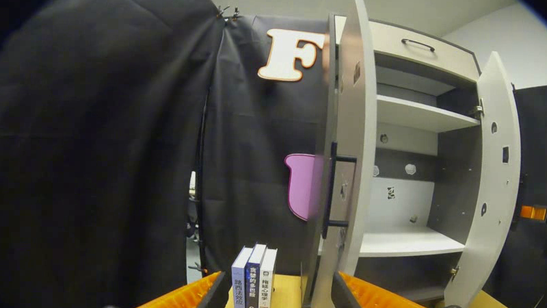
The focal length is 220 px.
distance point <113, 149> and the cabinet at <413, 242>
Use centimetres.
About 88.0 centimetres
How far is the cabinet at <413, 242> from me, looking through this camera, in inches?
About 20.1 inches
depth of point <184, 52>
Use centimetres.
About 61.3 centimetres
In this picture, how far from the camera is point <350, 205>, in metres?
About 0.261 metres
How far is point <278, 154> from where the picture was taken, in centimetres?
About 82.8 centimetres
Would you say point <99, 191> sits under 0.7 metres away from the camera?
Yes
